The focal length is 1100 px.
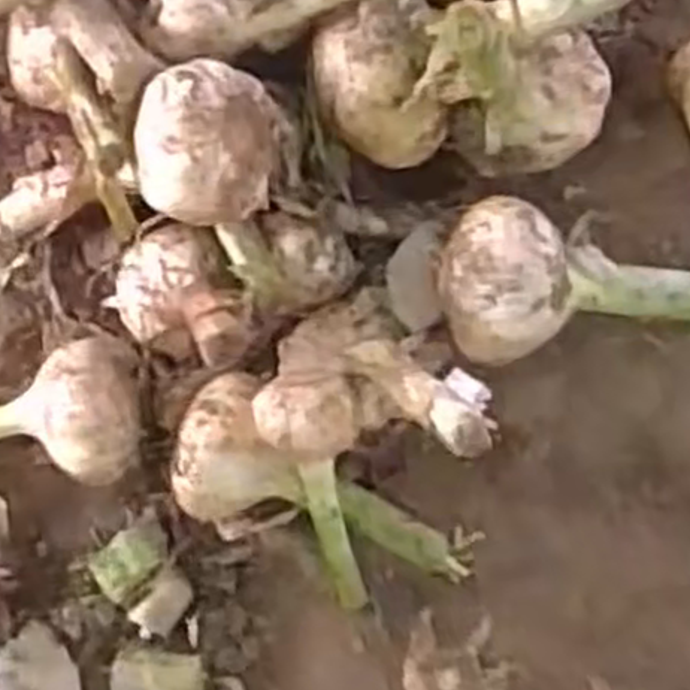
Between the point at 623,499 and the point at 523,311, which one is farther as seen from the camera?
the point at 623,499

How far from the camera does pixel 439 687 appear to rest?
1.386 ft

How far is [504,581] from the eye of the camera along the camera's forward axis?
431mm

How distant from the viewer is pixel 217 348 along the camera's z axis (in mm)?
350

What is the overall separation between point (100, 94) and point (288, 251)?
0.089m

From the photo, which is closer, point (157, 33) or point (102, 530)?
point (157, 33)

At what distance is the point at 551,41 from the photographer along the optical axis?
0.414 metres

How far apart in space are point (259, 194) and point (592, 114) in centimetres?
13.3

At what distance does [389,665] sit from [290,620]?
0.039 metres

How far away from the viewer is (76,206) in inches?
16.21

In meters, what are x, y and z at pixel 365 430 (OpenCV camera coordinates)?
(0.007, 0.032, 0.422)

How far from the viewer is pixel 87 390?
0.385m

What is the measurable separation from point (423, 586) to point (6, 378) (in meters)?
0.178

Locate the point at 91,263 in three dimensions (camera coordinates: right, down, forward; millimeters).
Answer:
(-102, -33, 437)

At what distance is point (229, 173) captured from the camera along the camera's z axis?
1.207ft

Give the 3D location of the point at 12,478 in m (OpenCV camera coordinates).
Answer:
(-0.129, 0.052, 0.421)

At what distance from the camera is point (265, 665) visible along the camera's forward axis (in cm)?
42.5

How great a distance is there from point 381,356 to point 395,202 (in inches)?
3.52

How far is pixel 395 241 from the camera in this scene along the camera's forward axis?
0.444 metres

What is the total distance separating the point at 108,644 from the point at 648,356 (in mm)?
235
